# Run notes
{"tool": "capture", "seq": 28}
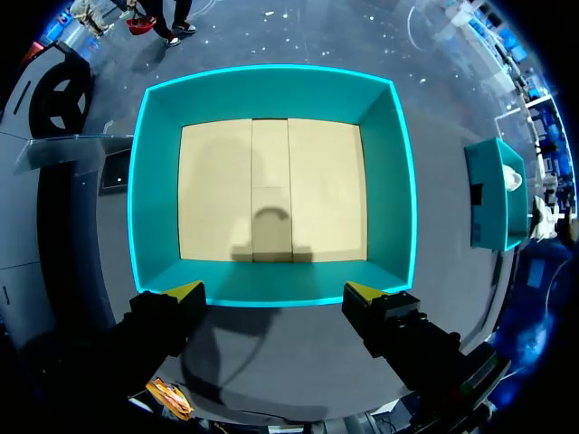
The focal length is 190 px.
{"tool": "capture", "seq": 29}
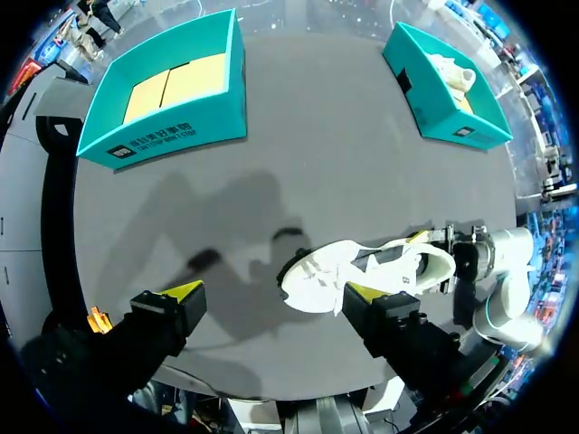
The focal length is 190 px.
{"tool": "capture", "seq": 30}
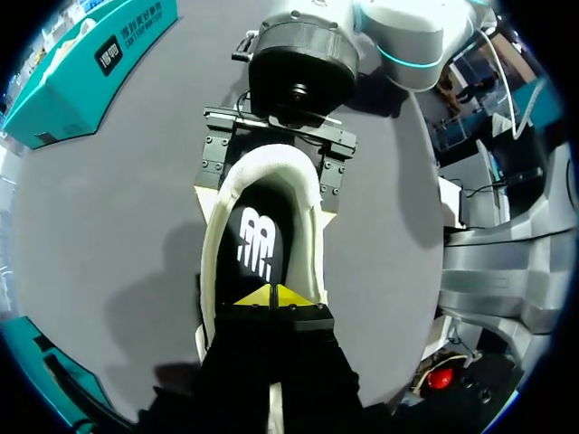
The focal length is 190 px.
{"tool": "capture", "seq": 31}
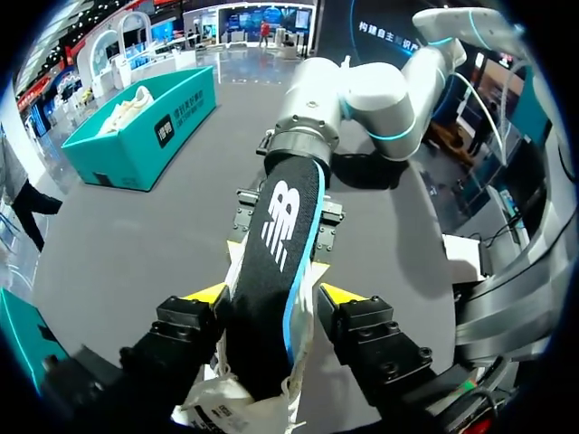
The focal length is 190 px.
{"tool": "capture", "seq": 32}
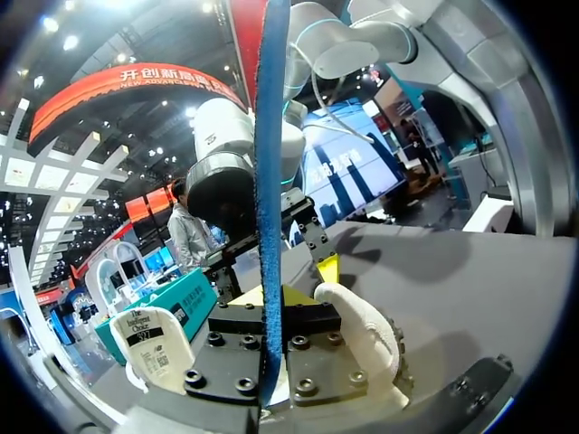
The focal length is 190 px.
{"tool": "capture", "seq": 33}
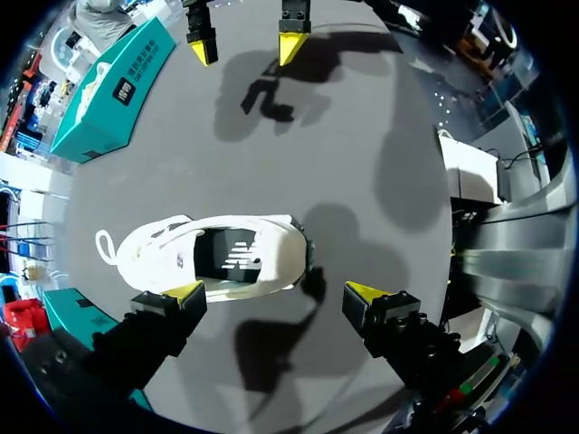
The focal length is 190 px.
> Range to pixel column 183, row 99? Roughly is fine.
The camera is 29cm from pixel column 183, row 99.
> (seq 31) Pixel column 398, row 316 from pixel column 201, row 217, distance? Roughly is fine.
35cm
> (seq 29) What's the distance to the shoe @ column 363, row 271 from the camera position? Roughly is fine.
Approximately 25cm.
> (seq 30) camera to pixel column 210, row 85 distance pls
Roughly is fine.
About 21cm from the camera.
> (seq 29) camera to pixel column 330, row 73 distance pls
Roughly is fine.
Approximately 35cm.
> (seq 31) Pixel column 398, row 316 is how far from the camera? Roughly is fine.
Estimated at 22cm.
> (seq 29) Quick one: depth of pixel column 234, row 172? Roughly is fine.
34cm.
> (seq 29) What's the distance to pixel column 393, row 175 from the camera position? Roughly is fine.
About 33cm.
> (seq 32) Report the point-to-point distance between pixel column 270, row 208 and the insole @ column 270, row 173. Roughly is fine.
Estimated: 1cm.
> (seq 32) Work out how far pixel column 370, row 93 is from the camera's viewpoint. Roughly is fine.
It's about 493cm away.
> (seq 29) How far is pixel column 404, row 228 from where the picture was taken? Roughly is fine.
Approximately 33cm.
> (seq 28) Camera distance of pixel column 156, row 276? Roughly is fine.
I'd estimate 24cm.
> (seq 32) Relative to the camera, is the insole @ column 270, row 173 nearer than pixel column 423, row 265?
Yep
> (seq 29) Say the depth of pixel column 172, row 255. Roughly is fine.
About 33cm from the camera.
